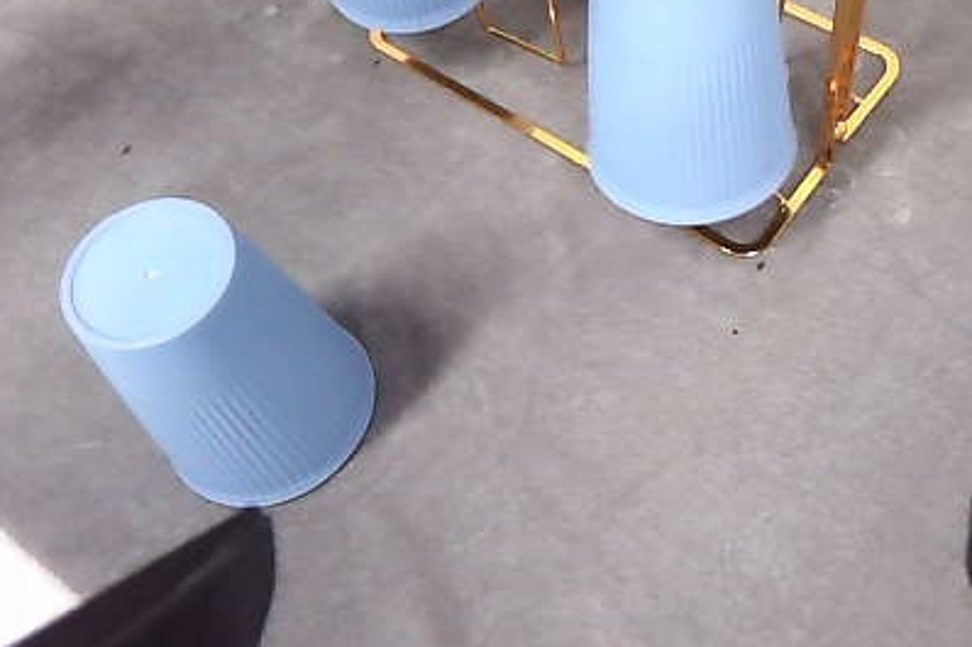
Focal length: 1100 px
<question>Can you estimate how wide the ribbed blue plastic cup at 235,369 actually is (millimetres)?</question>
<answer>roughly 70 millimetres</answer>
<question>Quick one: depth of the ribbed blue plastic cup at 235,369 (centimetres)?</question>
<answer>It's about 36.1 centimetres away.</answer>
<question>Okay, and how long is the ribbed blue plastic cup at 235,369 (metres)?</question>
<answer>Estimated 0.126 metres.</answer>
